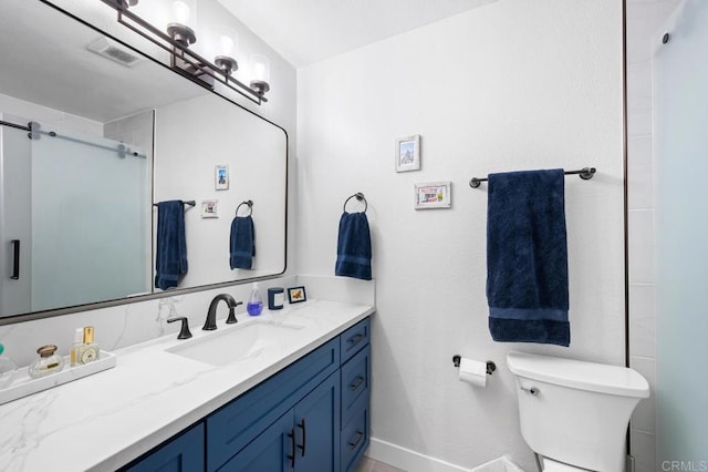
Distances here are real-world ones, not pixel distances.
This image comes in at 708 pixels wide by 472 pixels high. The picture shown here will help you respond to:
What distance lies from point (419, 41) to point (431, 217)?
0.98 meters

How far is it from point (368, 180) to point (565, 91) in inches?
39.9

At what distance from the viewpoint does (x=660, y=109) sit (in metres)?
1.09

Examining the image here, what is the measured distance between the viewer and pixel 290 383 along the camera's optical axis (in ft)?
3.28

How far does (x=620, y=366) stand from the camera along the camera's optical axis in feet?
3.88

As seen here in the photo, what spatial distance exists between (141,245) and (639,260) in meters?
2.01

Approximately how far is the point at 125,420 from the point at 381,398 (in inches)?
52.3

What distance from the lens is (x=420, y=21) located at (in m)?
1.53

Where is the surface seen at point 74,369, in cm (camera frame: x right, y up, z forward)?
(-80, -38, 81)

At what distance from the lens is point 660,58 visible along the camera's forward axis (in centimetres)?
109

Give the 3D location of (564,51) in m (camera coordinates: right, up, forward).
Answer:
(0.95, 0.83, 1.27)

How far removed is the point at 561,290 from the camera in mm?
1181

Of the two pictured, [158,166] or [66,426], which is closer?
[66,426]

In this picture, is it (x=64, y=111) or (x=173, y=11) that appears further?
(x=173, y=11)

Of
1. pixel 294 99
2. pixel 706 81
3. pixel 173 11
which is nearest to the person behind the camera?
pixel 706 81

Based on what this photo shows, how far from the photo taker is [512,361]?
1.21 meters

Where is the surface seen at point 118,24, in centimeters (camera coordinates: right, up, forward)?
(-87, 78, 104)

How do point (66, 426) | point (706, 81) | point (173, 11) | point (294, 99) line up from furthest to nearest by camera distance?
point (294, 99) → point (173, 11) → point (706, 81) → point (66, 426)

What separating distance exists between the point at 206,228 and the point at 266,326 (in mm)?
560

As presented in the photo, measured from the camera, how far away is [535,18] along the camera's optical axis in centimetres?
132

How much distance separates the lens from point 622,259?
1188 millimetres

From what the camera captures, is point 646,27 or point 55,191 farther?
point 646,27

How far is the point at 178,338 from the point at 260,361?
45cm
